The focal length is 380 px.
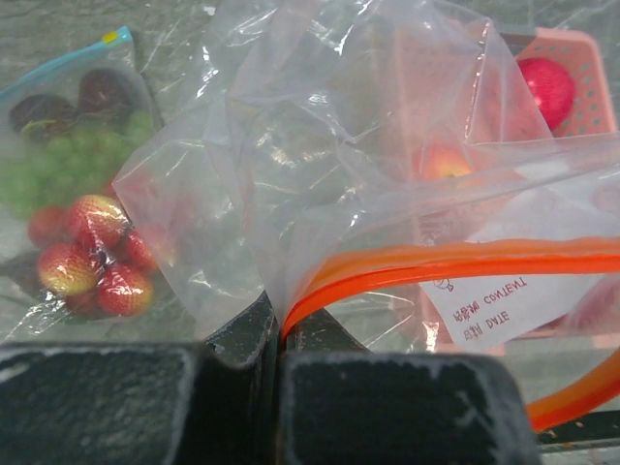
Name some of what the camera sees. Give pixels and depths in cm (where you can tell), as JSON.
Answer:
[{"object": "blue zipper", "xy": [70, 65], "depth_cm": 36.3}, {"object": "clear zip-top bag", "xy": [436, 263]}]

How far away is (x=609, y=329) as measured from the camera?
303mm

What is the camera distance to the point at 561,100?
362 millimetres

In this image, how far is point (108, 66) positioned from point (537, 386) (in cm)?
52.5

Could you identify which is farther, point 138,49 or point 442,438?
point 138,49

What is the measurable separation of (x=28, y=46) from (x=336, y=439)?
47.9cm

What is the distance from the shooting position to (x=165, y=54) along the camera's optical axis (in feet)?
1.263

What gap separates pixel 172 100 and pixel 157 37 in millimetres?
74

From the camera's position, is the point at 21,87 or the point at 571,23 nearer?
the point at 21,87

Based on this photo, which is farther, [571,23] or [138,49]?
[571,23]

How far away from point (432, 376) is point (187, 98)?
0.389 metres

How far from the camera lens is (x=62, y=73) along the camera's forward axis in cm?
36.2

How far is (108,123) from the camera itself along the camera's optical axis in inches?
13.34

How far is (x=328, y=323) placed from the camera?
0.308ft

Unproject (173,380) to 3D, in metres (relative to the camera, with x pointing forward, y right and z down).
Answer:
(0.031, -0.011, 0.012)

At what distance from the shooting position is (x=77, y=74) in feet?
1.184

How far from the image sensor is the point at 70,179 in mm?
323

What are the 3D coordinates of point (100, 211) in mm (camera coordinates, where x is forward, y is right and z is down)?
(249, -138, -16)
